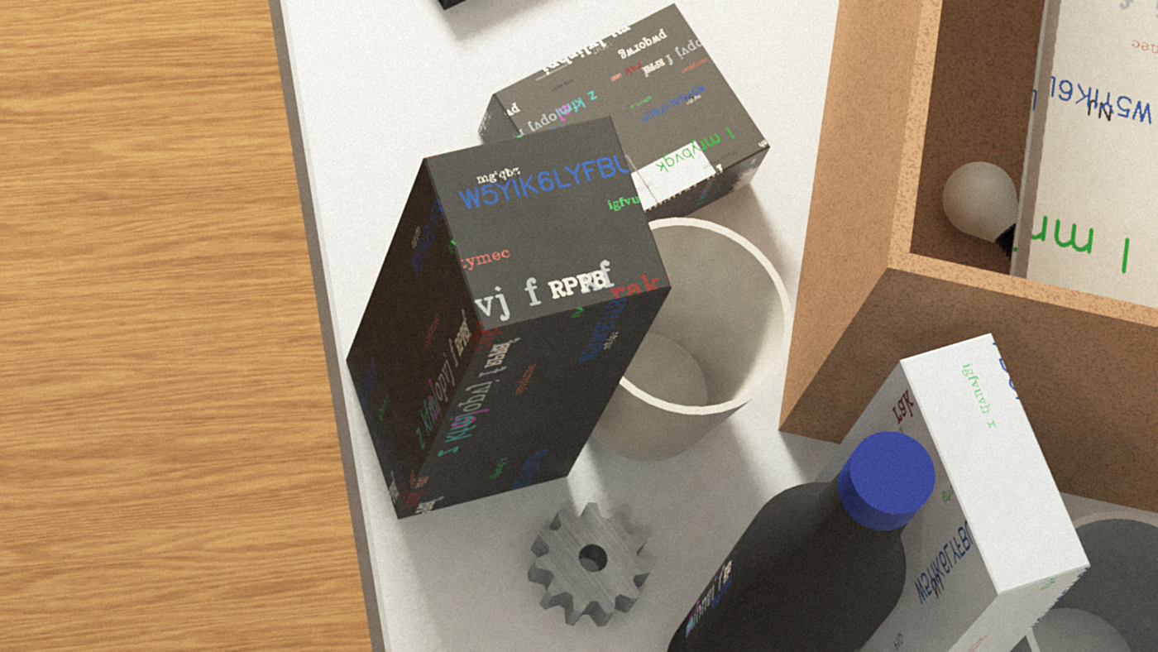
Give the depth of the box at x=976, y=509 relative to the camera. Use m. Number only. 1.5
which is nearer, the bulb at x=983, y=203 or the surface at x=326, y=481 bulb at x=983, y=203
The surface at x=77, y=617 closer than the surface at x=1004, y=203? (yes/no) no
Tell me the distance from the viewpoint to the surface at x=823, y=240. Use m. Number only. 1.7
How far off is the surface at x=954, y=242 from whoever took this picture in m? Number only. 1.7
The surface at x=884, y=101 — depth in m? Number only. 1.6
